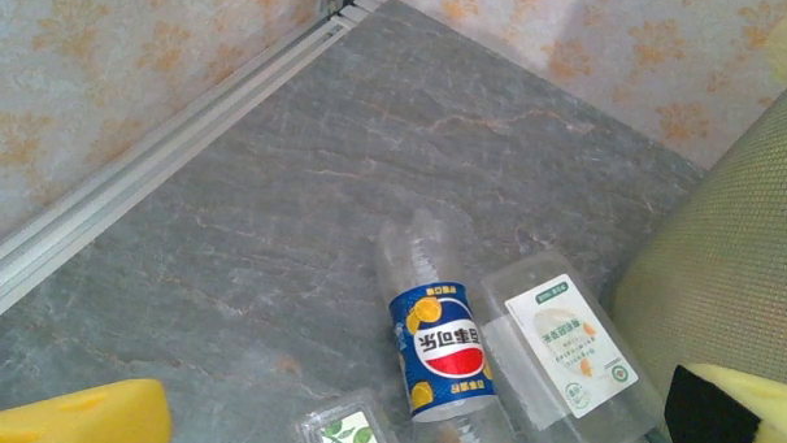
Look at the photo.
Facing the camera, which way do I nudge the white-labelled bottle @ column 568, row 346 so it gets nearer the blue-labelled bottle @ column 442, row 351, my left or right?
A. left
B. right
B.
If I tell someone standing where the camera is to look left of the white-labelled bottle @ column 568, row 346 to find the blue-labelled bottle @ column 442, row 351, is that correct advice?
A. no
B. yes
B.
